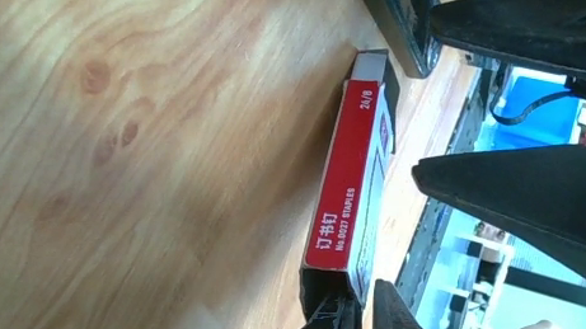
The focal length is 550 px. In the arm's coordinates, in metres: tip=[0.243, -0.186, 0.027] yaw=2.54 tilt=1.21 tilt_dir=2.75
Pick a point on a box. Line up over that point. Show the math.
Box: pixel (337, 259)
Where the gripper would land: (275, 264)
Error right in the picture ≈ -0.015 m, ignoring height (the point only appears right of the landing spot because of the viewpoint)
Error up in the picture ≈ 0.025 m
Picture right, in the arm's axes = (cos(yaw), sin(yaw)) = (cos(2.54), sin(2.54)) = (-0.824, 0.566)
Picture up, in the arm's axes = (-sin(yaw), cos(yaw)) = (-0.566, -0.824)
Move = error right × picture right + error up × picture up = -0.015 × (-0.824, 0.566) + 0.025 × (-0.566, -0.824) = (-0.002, -0.029) m
New position = tip + move = (0.243, -0.186) + (-0.002, -0.029) = (0.241, -0.215) m
Length of the move = √((-0.002)² + (-0.029)²) = 0.029 m
Lined up already (within 0.02 m)? 0.029 ≥ 0.02, so no
